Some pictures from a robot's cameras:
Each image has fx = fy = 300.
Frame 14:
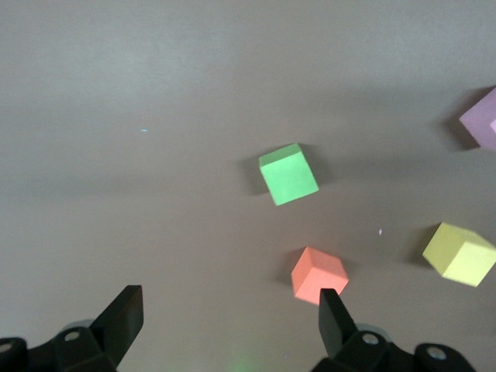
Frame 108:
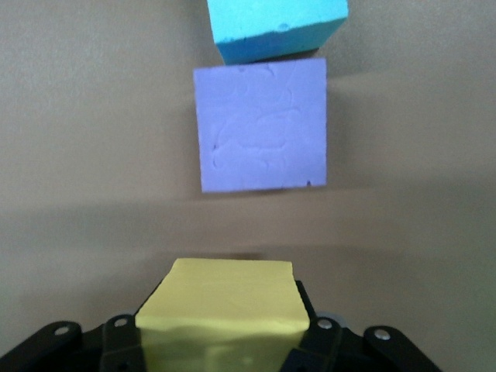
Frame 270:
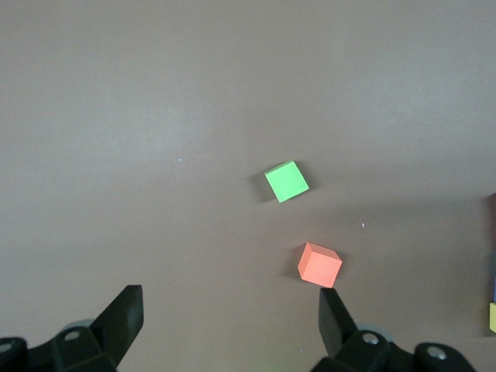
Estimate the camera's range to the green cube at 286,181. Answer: 55.4 cm
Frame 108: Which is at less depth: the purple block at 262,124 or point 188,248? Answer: the purple block at 262,124
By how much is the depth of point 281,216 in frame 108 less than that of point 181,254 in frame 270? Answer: 43.1 cm
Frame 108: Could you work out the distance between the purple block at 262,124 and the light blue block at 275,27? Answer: 4.3 cm
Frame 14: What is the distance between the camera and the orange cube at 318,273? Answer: 45.1 cm
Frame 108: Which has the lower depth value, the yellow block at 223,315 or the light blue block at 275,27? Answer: the yellow block
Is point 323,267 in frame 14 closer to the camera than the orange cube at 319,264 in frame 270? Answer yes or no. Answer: yes
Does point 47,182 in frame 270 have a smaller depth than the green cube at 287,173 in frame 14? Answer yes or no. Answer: no
